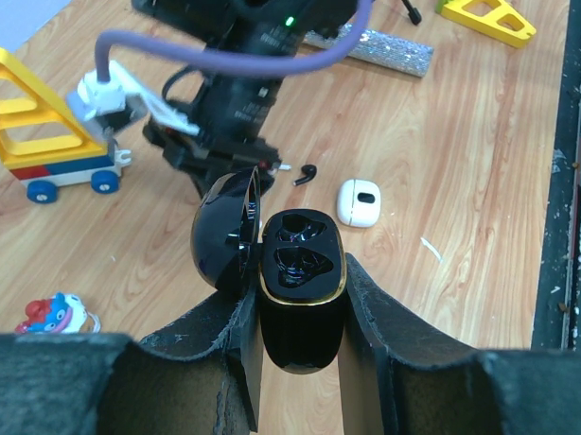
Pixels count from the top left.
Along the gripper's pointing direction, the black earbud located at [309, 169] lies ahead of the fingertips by 0.25 meters.
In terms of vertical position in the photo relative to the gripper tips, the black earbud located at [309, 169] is further up.
